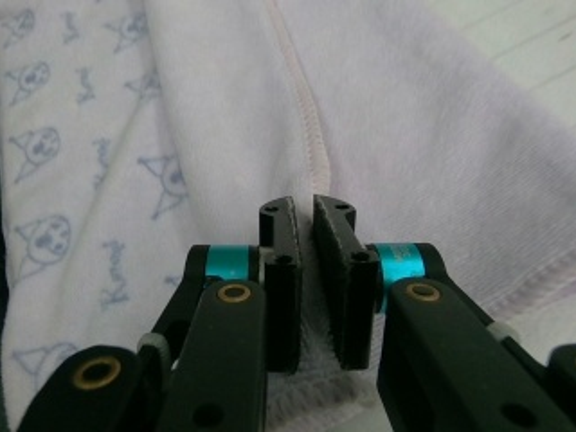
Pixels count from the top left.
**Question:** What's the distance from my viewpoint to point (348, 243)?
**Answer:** Approximately 8.5 centimeters.

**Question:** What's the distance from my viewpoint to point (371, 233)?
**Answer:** Approximately 11.7 centimeters.

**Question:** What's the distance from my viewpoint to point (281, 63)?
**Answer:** Approximately 16.2 centimeters.

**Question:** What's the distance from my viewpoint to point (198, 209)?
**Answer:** Approximately 12.9 centimeters.

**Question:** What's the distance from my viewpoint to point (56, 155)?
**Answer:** Approximately 16.8 centimeters.

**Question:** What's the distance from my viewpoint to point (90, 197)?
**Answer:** Approximately 15.4 centimeters.

